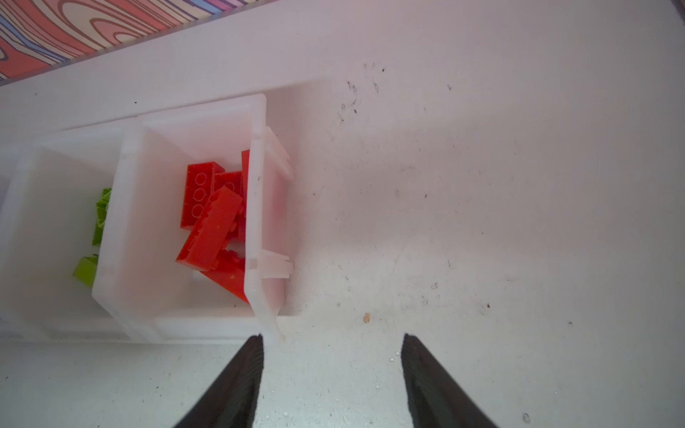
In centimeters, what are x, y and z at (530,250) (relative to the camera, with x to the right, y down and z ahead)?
(16.6, 3.0, 19.7)

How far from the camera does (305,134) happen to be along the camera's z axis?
0.871 ft

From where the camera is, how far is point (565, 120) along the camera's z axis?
8.51 inches

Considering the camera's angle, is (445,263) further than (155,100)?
No

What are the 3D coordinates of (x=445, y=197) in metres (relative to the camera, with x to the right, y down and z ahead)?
(0.107, -0.012, 0.221)

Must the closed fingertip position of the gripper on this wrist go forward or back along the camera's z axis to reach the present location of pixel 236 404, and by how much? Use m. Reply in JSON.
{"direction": "back", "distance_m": 0.027}

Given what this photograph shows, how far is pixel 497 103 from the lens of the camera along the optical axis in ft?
0.762

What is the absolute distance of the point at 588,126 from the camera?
0.211m

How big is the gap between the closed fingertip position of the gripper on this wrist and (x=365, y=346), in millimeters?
128

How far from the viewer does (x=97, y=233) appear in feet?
0.885

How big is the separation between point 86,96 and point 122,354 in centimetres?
35.2

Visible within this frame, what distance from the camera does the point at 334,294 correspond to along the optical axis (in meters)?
0.219

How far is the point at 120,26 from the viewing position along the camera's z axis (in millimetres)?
377

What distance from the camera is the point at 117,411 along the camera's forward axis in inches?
9.22

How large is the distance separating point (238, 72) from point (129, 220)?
0.216 metres

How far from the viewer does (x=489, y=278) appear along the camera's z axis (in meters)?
0.199

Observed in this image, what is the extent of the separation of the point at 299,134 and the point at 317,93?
0.052 metres

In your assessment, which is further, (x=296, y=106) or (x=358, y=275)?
(x=296, y=106)

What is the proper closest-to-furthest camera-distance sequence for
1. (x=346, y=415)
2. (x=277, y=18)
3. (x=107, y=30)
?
1. (x=346, y=415)
2. (x=277, y=18)
3. (x=107, y=30)

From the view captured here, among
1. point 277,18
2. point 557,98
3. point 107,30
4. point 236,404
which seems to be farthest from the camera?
point 107,30

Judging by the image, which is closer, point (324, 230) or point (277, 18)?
point (324, 230)

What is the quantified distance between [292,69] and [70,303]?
335 millimetres

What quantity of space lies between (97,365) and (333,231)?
0.912 feet

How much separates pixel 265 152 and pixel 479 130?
20.0 cm

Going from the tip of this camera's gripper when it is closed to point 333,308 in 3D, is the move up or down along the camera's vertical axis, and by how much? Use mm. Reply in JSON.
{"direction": "down", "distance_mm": 31}

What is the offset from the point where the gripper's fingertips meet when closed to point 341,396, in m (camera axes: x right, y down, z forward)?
(0.011, 0.093, 0.105)

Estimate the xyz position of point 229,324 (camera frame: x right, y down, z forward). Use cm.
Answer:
(-7.8, 8.3, 18.8)
